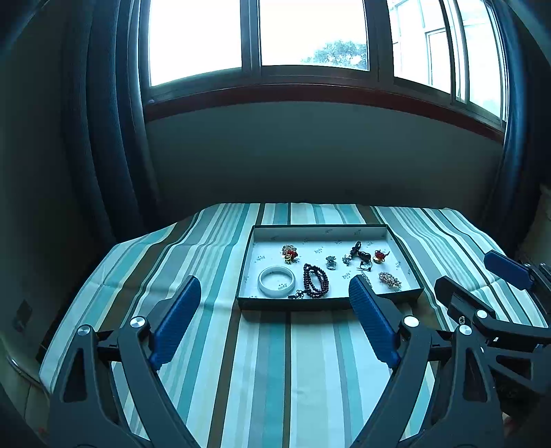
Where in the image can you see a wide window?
(310, 38)

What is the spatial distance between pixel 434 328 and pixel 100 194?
104.1 cm

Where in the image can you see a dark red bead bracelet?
[315, 281]

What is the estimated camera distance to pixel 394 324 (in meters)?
0.071

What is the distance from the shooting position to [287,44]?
2.288 feet

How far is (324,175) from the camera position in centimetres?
86.5

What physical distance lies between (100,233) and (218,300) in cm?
68.7

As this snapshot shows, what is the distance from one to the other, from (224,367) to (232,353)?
27mm

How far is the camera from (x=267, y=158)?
838mm

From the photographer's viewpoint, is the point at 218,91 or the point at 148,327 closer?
the point at 148,327

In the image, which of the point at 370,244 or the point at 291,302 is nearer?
the point at 291,302

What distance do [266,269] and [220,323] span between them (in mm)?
139

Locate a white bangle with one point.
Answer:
(276, 282)

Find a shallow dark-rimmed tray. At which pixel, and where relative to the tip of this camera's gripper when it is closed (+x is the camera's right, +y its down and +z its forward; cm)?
[329, 304], offset (8.8, 9.7, 18.5)

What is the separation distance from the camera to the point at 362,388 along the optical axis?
0.204 meters

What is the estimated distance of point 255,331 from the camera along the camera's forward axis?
30.0 centimetres

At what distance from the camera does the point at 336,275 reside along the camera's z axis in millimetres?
392

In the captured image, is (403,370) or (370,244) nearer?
(403,370)

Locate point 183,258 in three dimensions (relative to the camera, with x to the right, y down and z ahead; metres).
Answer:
(-0.209, 0.082, 0.449)

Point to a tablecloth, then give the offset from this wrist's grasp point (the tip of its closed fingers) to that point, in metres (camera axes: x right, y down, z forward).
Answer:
(262, 362), offset (-0.018, 0.164, 0.123)

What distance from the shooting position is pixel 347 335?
28.2 cm

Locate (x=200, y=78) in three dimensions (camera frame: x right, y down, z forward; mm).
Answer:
(-325, -637, 730)

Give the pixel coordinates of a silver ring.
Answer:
[331, 263]
